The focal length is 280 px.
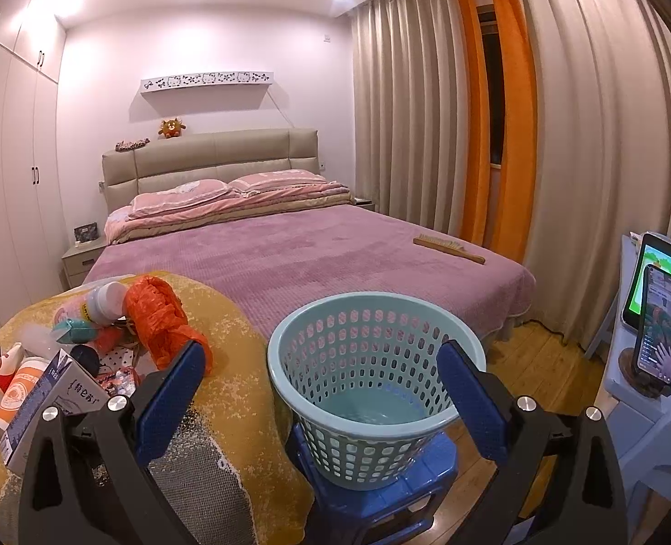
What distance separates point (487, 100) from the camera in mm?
1378

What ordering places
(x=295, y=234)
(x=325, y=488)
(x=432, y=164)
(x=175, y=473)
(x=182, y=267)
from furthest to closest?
1. (x=432, y=164)
2. (x=295, y=234)
3. (x=182, y=267)
4. (x=325, y=488)
5. (x=175, y=473)

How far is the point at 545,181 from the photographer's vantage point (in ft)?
4.002

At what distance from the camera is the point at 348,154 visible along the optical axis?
2.779 meters

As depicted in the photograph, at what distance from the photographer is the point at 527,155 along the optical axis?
1292mm

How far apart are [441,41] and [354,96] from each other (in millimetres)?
1230

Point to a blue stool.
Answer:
[370,510]

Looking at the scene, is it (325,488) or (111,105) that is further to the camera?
(111,105)

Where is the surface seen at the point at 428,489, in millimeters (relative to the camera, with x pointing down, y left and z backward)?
(376, -166, -361)

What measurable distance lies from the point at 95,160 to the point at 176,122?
79.1 cm

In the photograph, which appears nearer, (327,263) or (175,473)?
(175,473)

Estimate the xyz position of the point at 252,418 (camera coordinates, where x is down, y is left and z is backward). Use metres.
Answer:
(0.127, 0.071, -0.213)

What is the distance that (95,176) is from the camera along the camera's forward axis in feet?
5.275

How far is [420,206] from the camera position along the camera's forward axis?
2177 millimetres

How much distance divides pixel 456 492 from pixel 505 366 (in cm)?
74.6

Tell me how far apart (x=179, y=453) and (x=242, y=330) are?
171mm

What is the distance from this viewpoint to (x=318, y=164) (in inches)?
98.82

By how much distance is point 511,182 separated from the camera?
1.422 metres
